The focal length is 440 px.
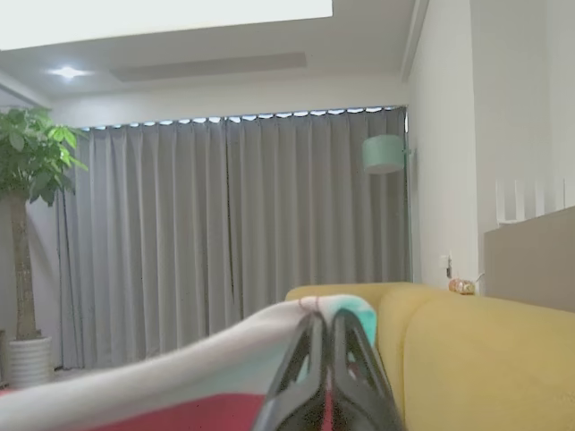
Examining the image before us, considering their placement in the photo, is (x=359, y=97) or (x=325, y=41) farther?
(x=359, y=97)

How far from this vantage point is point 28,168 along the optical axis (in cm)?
320.5

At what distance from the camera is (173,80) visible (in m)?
4.081

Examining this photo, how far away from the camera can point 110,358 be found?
378.4 centimetres

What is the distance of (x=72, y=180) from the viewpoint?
3.573 meters

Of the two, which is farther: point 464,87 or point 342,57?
point 342,57

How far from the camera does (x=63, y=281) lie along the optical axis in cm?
400.1

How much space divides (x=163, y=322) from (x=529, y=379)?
12.138 ft

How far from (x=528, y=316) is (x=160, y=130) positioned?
3.778m

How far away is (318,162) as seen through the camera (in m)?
3.815

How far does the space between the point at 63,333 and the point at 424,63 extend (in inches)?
142.78

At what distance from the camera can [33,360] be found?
3130 mm

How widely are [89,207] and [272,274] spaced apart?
1716 mm

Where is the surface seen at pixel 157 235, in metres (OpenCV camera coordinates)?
(-1.112, 0.185, 3.924)

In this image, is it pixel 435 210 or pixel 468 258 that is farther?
pixel 435 210

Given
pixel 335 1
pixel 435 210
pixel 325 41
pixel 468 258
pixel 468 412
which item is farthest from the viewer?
pixel 325 41

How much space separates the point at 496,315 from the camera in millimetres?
757

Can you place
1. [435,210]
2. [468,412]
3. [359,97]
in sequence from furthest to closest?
1. [359,97]
2. [435,210]
3. [468,412]

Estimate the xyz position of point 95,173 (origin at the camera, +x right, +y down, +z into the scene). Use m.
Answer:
(-1.670, -0.344, 4.095)

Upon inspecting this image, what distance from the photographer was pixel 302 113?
153.50 inches

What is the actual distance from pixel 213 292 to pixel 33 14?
2.213 metres

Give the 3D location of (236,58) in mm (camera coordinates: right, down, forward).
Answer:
(-390, -1214, 3757)

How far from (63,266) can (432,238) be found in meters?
3.193
